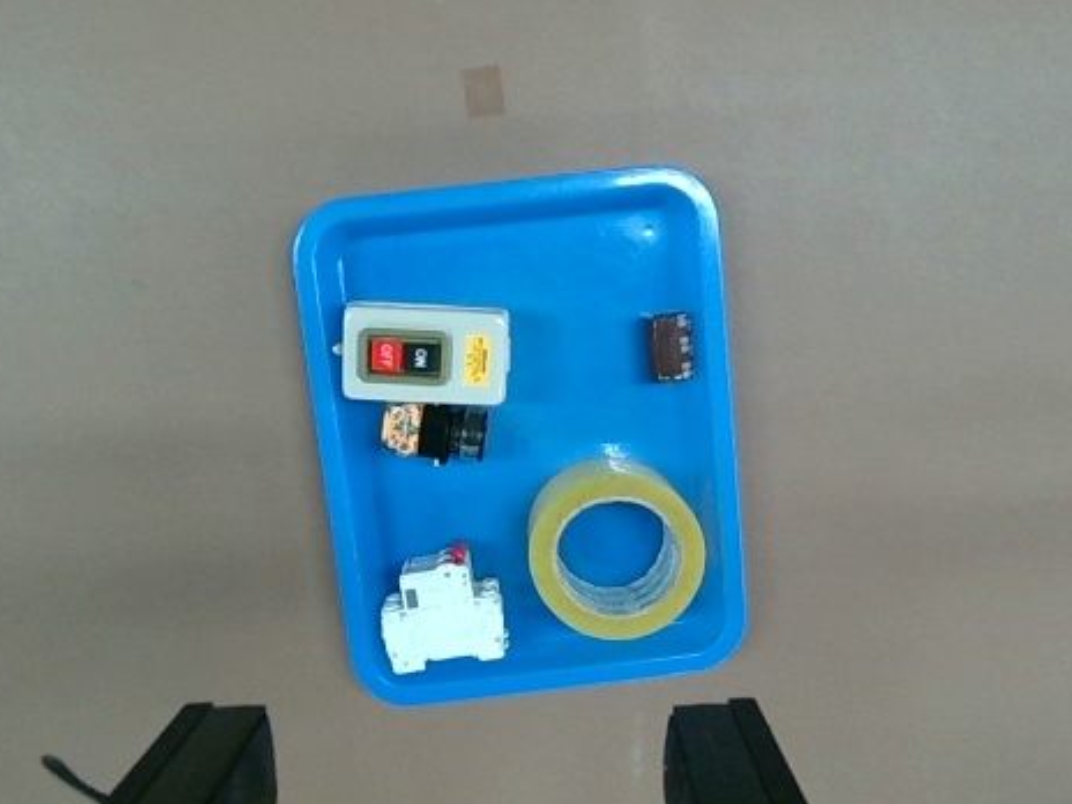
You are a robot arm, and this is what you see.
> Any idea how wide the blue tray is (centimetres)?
26.3
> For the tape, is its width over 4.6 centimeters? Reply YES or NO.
YES.
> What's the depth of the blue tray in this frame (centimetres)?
58.3
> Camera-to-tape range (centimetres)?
58.3
